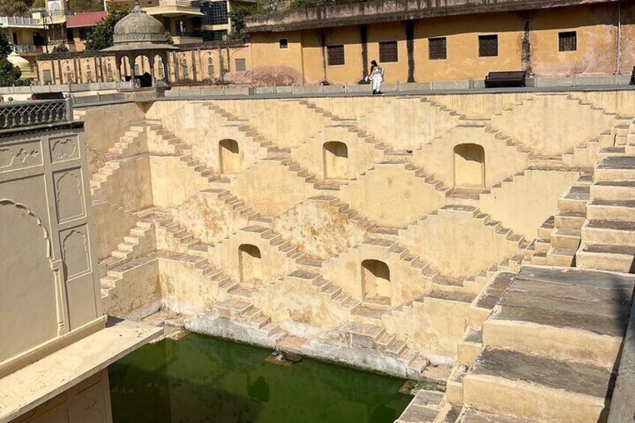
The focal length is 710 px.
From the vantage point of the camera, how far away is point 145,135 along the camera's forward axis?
23.4 m

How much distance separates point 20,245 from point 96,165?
487 inches

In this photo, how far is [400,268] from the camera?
1670 cm

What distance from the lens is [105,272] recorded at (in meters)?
20.0

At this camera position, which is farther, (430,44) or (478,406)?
(430,44)

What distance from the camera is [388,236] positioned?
17.7m

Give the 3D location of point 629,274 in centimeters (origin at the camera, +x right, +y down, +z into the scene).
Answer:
(296, 60, 677)

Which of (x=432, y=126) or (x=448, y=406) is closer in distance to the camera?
(x=448, y=406)

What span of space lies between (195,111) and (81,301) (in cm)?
1286

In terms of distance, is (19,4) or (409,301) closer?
(409,301)

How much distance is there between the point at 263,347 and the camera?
1797 centimetres

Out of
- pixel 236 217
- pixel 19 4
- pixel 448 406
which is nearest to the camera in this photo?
pixel 448 406

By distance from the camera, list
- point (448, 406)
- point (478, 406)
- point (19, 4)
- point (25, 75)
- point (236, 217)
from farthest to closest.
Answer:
point (19, 4)
point (25, 75)
point (236, 217)
point (448, 406)
point (478, 406)

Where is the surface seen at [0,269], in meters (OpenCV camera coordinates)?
(-4.33, 0.80, 9.72)

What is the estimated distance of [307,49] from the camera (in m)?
26.5

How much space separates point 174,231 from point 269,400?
296 inches

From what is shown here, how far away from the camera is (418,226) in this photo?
16.8 metres

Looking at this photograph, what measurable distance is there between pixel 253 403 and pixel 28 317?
6771mm

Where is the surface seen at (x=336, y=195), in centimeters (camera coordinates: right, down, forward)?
(51, -44, 1917)

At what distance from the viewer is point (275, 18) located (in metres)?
26.5

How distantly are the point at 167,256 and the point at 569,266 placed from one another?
592 inches

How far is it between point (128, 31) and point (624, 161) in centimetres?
1941

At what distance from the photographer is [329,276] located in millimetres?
17828
